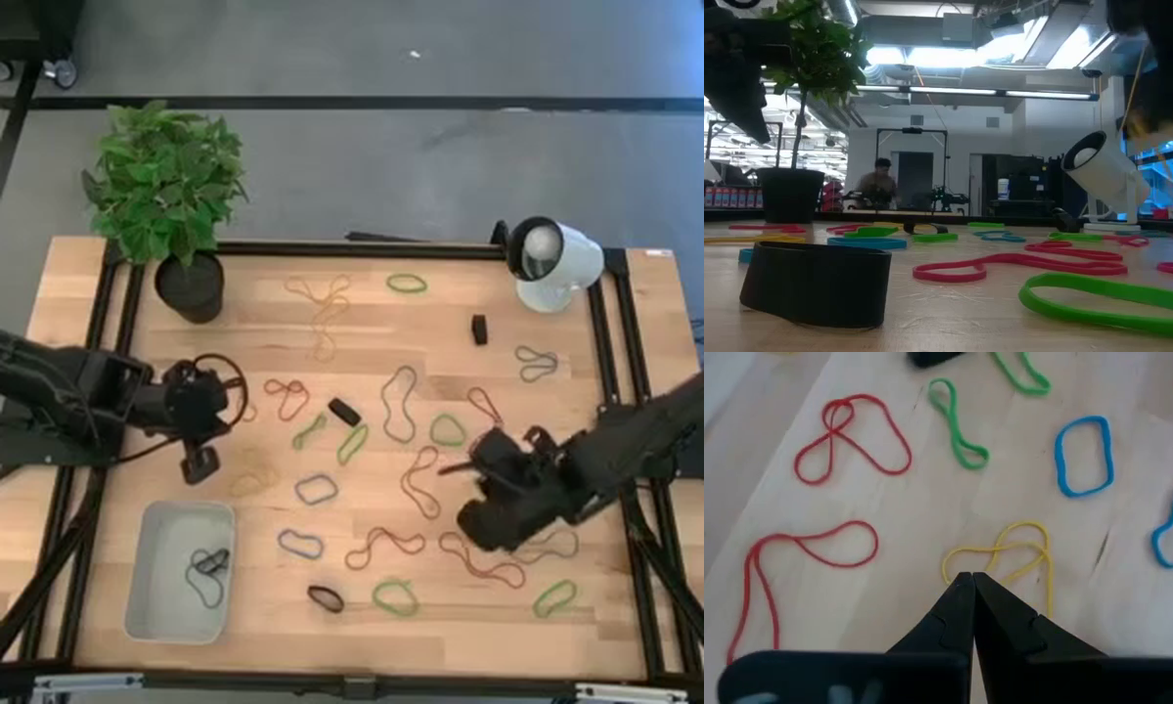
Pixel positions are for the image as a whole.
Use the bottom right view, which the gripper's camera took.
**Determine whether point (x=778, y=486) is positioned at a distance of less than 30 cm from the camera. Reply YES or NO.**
YES

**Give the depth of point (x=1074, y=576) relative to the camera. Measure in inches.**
9 in

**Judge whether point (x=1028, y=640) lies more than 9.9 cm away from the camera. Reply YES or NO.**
NO

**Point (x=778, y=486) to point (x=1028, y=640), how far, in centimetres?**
20 cm

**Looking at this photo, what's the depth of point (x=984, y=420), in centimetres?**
24 cm

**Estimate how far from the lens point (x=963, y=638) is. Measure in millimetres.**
63 mm

